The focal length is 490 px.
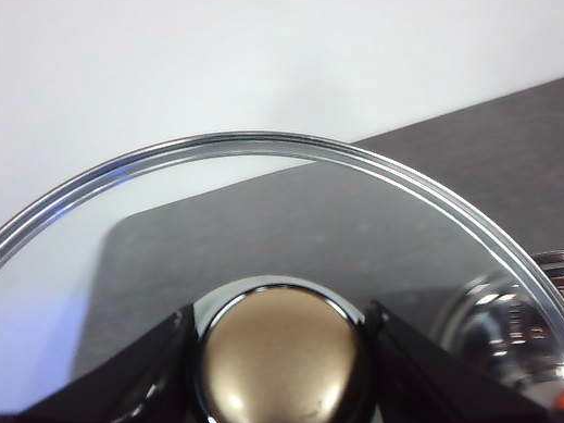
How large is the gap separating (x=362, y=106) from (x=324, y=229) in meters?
0.240

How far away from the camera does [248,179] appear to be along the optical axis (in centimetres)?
81.8

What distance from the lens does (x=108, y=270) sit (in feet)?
2.364

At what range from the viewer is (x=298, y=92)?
2.525ft

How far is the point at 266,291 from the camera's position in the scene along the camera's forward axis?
11.9cm

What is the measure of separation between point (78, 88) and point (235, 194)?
0.275 m

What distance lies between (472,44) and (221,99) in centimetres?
38.9

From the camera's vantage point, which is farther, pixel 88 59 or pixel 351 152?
pixel 88 59

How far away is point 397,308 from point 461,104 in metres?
0.441

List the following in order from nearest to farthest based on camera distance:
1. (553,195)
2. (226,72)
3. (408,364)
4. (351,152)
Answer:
1. (408,364)
2. (351,152)
3. (553,195)
4. (226,72)

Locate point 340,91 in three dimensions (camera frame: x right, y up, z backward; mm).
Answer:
(92, 187, -776)

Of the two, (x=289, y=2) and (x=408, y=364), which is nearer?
(x=408, y=364)

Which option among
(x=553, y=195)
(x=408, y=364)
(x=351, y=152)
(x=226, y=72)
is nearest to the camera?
(x=408, y=364)

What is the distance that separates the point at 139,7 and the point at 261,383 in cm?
66.6

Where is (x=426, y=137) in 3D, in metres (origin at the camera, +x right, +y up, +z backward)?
(0.241, 0.123, -0.828)

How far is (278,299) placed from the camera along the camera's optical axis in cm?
11.8

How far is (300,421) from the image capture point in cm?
10.3

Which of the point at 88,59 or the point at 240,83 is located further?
the point at 240,83

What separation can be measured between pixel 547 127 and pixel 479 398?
0.783 m

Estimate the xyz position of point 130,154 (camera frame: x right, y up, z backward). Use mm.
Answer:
(-55, 21, -180)

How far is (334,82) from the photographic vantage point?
76.4 cm

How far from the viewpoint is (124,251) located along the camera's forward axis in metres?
0.763

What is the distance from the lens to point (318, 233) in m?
0.676
